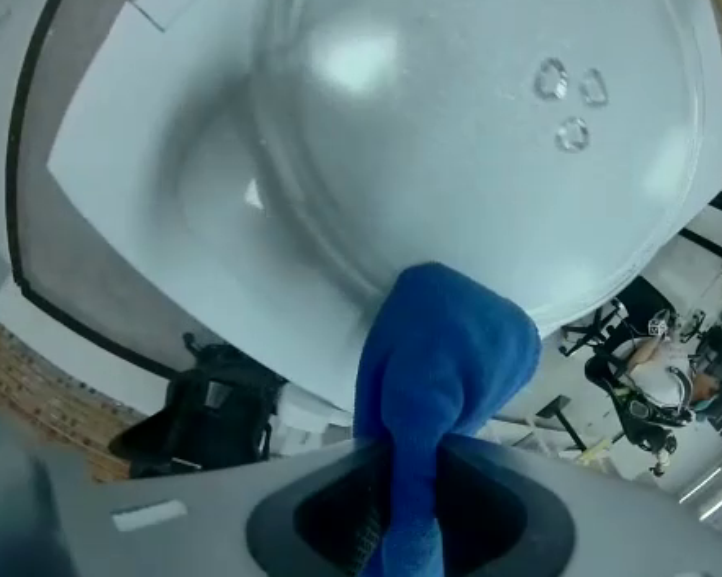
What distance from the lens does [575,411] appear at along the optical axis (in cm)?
219.1

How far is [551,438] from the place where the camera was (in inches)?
88.91

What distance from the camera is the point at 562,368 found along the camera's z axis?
1.730 meters

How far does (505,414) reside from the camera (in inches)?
77.85

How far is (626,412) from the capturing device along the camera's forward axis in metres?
0.805

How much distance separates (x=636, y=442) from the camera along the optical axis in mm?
684

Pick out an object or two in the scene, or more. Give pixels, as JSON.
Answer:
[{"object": "glass turntable plate", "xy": [456, 118]}, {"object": "blue cloth", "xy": [441, 355]}]

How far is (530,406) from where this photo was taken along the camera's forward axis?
1951 mm
